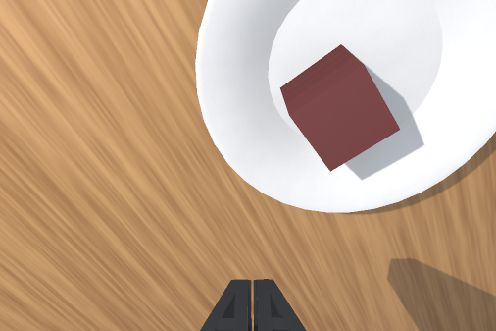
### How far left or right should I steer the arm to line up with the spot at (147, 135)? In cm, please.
5.3 cm to the left

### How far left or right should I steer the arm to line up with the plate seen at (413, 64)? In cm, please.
7.5 cm to the right

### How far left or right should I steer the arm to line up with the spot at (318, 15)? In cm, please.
2.9 cm to the right

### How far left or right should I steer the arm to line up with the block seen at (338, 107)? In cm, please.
3.4 cm to the right

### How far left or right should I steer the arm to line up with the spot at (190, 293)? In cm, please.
4.2 cm to the left

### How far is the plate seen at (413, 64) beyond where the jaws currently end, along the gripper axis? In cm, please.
9.5 cm

